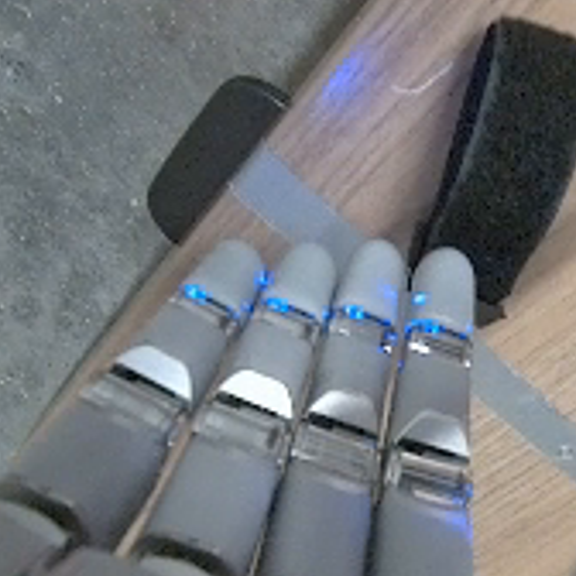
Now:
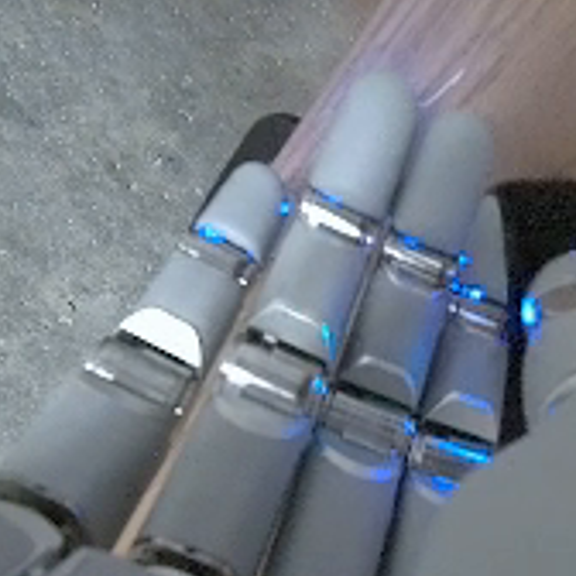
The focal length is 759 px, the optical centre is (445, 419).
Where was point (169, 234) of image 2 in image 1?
[45, 159]
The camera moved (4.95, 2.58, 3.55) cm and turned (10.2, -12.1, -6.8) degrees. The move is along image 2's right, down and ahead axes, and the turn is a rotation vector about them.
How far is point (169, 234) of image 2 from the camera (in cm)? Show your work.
Match in image 1: (45, 159)
Lens distortion: small, but non-square pixels can throw off triangulation
Estimated depth ~ 48.1 cm
